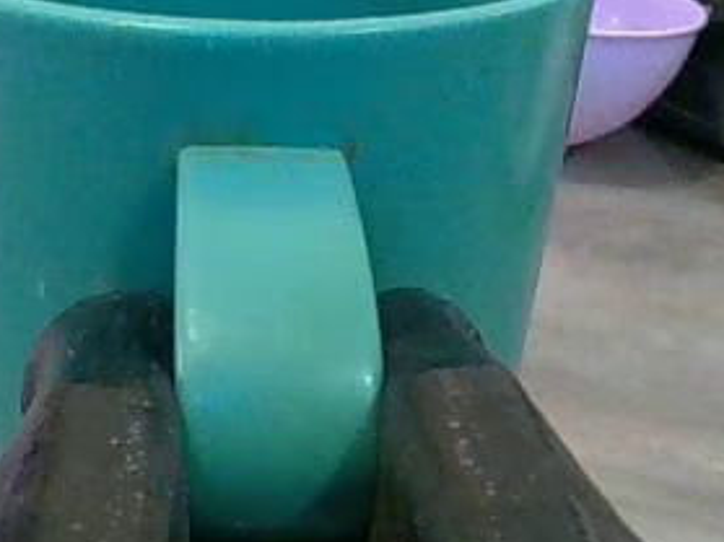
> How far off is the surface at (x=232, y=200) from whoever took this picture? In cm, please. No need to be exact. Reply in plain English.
The range from the camera to the surface at (x=232, y=200) is 9cm.
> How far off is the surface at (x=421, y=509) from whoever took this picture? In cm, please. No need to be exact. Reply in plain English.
The range from the camera to the surface at (x=421, y=509) is 7cm.
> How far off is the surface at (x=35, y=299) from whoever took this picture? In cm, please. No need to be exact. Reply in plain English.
The range from the camera to the surface at (x=35, y=299) is 11cm.
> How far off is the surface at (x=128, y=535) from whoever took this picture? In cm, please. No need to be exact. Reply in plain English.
The range from the camera to the surface at (x=128, y=535) is 6cm.
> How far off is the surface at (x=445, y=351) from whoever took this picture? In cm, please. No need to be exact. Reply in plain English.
The range from the camera to the surface at (x=445, y=351) is 8cm.
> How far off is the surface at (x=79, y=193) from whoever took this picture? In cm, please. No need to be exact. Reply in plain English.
The range from the camera to the surface at (x=79, y=193) is 10cm.
